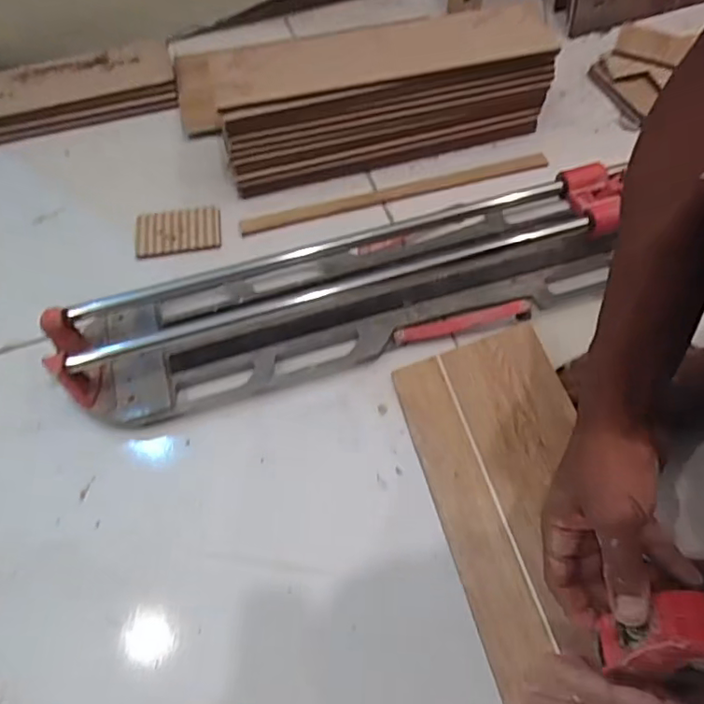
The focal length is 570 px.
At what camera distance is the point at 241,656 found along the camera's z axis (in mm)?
466

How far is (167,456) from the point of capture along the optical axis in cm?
55.0

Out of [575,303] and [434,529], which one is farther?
[575,303]

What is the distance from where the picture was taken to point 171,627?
477 mm

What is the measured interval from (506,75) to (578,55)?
0.260 metres

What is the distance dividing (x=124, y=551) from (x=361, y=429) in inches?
9.52

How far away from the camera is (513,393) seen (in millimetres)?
548

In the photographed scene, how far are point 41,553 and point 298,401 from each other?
268 millimetres

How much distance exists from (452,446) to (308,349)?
17.6 centimetres

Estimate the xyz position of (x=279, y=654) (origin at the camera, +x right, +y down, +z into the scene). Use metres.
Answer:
(-0.059, 0.247, 0.464)

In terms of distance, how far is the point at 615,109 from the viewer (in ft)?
2.560

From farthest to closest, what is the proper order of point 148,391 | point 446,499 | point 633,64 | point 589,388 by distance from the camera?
point 633,64, point 148,391, point 446,499, point 589,388

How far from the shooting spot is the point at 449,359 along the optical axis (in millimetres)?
567

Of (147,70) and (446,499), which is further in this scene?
(147,70)

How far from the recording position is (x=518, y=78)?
67.4cm

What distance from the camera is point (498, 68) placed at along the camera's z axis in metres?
0.656

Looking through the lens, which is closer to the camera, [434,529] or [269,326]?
[434,529]

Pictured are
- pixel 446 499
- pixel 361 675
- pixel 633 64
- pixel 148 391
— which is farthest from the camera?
pixel 633 64

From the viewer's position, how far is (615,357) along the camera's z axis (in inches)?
14.61

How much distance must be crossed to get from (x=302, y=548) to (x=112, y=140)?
0.615 meters

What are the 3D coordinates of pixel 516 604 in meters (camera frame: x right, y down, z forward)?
(0.134, 0.206, 0.465)

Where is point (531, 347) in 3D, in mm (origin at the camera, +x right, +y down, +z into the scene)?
(177, -4, 563)

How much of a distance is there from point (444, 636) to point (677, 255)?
33.8cm
